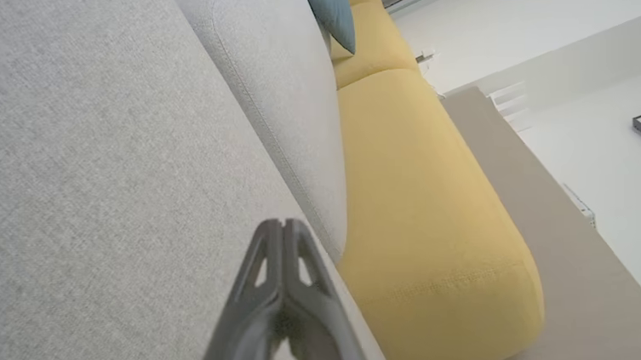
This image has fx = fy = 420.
(1) camera to the surface at (357, 53) distance pls
Answer in mm.
Solution: 1932 mm.
(2) What distance separates the surface at (403, 162) from the camera in mm?
Solution: 1132 mm.
(3) Which object, the surface at (115, 242) or the surface at (230, 218), has more distance to the camera?
Solution: The surface at (230, 218).
(4) Depth comparison between the surface at (553, 114) and the surface at (113, 266): which is farther?
Solution: The surface at (553, 114).
(5) Checking: how far is the surface at (295, 140) from my camera right now in mm?
Solution: 719 mm.
